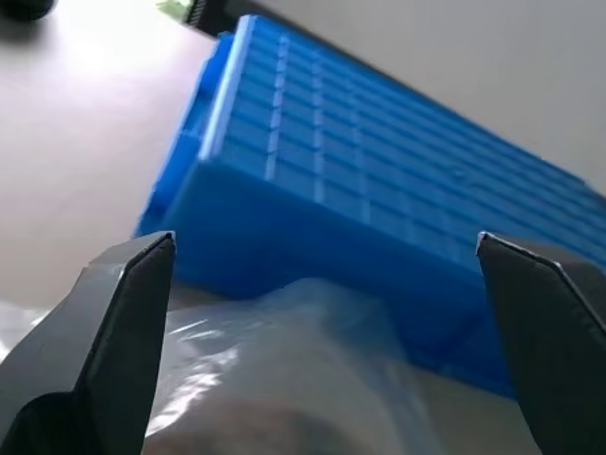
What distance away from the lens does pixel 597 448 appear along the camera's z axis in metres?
0.068

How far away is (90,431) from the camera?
0.201ft

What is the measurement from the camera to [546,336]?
80 millimetres

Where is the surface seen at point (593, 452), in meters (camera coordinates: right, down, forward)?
(0.038, 0.029, 0.069)

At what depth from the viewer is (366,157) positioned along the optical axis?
0.252 metres

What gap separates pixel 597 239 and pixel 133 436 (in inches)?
12.81

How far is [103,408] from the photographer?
0.064 m

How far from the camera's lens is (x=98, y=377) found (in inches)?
2.47

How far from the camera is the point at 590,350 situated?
0.071 meters

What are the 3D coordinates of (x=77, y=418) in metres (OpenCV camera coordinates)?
(-0.026, 0.022, 0.060)

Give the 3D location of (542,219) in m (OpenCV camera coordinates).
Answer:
(0.139, -0.005, 0.311)

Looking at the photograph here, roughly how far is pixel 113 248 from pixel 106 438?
0.034 metres

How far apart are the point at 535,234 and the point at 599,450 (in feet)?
0.780

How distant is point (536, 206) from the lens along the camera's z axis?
32.1 centimetres

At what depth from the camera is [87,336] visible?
2.57 inches
